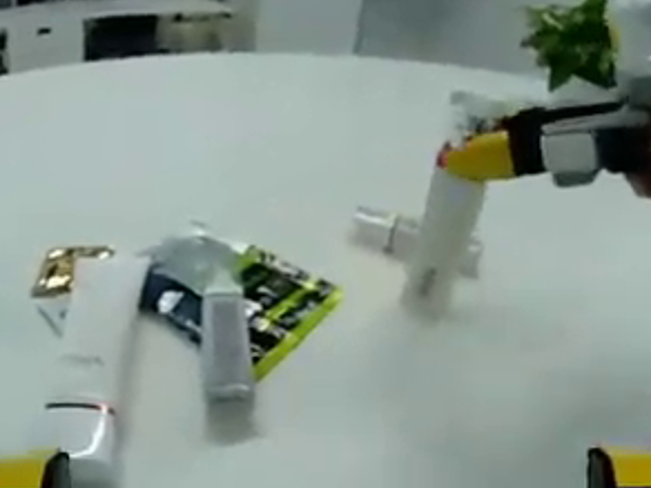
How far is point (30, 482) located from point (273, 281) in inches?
11.60

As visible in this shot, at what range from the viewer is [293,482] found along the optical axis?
9.05 inches

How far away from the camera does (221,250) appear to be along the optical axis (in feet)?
1.29

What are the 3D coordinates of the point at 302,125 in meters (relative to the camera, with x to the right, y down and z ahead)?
(-0.034, -0.176, 0.690)

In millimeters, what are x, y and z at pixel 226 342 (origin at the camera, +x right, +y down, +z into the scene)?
(-58, 57, 268)

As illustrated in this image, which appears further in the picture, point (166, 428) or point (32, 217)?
point (32, 217)

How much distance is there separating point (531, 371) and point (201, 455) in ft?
0.79

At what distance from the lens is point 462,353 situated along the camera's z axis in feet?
1.08

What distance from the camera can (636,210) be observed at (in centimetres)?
62.5

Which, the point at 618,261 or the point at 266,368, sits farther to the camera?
the point at 618,261

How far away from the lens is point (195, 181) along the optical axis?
502mm

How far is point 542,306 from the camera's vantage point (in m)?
0.39

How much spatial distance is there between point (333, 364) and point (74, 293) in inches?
7.38

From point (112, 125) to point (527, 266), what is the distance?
0.57m

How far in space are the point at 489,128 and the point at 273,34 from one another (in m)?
2.71

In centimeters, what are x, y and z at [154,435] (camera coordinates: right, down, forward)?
(-9.6, 10.8, 24.0)

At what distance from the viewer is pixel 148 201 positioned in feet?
1.49

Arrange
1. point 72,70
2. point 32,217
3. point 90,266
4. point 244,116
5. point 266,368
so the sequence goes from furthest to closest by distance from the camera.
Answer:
point 72,70
point 244,116
point 32,217
point 90,266
point 266,368

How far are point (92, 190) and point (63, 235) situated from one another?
8.8cm

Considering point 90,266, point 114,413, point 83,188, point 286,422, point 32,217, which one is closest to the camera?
point 114,413

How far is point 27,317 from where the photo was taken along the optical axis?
0.973ft

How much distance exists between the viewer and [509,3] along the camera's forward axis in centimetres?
242.1

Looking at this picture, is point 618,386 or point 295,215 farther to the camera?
point 295,215
